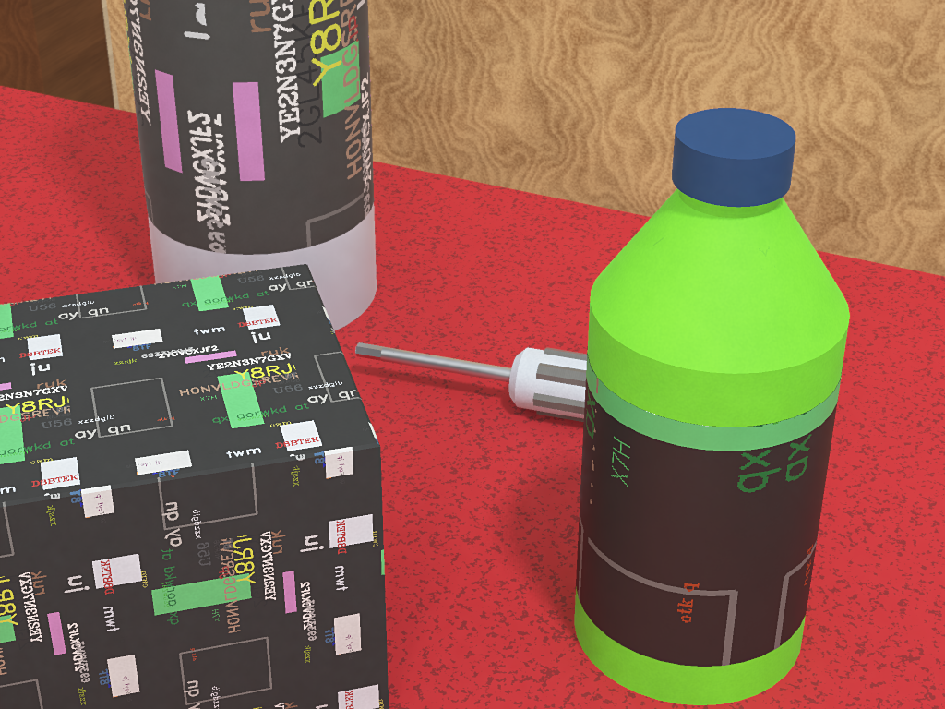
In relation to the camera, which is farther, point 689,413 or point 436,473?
point 436,473

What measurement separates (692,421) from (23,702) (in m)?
0.19

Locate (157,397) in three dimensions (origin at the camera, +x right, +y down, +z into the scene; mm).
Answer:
(-82, 11, 433)

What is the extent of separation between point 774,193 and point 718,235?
17 millimetres

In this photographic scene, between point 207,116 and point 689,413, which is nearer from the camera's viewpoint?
point 689,413

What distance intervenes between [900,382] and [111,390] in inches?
12.19

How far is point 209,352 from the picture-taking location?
0.45m

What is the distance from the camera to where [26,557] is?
1.329ft

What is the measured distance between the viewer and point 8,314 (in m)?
0.47

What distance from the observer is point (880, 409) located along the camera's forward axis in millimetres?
600

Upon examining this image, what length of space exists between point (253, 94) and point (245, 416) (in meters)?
0.19

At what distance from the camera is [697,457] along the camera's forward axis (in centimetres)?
42.8

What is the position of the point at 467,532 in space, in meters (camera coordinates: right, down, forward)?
(-0.002, 0.058, 0.540)

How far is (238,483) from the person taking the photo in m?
0.41

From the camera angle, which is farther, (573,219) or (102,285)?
(573,219)

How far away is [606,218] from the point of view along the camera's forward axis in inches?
28.45

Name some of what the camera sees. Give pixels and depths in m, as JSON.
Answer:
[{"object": "bottle", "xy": [708, 426], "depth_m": 0.422}]

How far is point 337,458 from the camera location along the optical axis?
415 millimetres
